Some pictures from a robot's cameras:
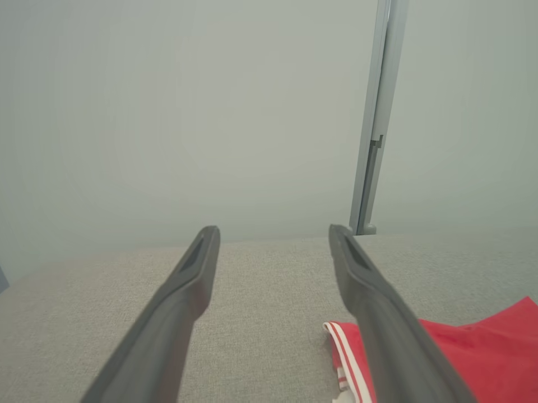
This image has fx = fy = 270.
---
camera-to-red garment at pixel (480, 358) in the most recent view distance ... 21.1 centimeters.
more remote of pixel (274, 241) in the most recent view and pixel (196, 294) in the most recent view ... Pixel (274, 241) in the most recent view.
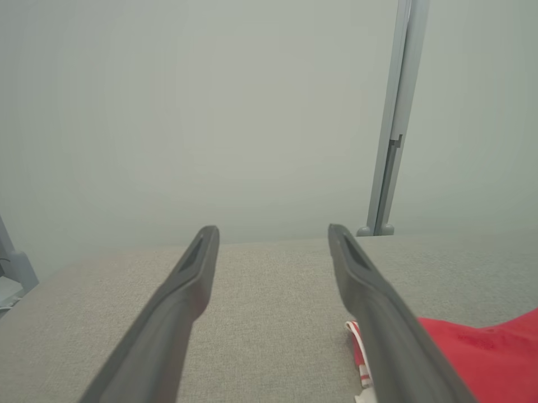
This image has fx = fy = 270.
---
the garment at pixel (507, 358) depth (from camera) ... 21.1 centimeters.
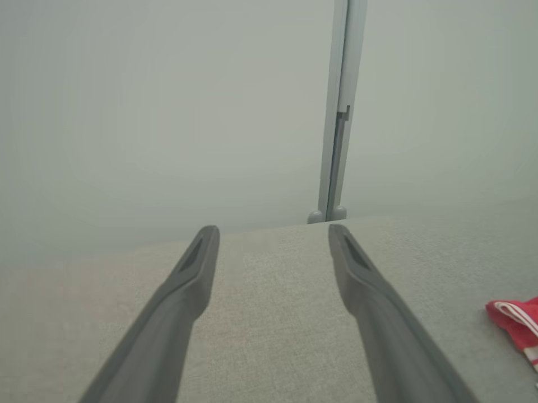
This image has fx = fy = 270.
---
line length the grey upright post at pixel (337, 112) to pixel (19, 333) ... 65.8 centimeters.
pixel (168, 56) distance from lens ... 50.9 centimeters.
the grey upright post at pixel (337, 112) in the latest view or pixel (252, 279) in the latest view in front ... Pixel (252, 279) in the latest view.
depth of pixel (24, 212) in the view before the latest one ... 67.1 centimeters.
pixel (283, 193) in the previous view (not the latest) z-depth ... 72.9 centimeters.
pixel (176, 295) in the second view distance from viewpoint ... 7.7 centimeters.
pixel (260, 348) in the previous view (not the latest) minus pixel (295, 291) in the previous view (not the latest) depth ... -7.6 centimeters.
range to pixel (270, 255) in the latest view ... 33.3 centimeters.
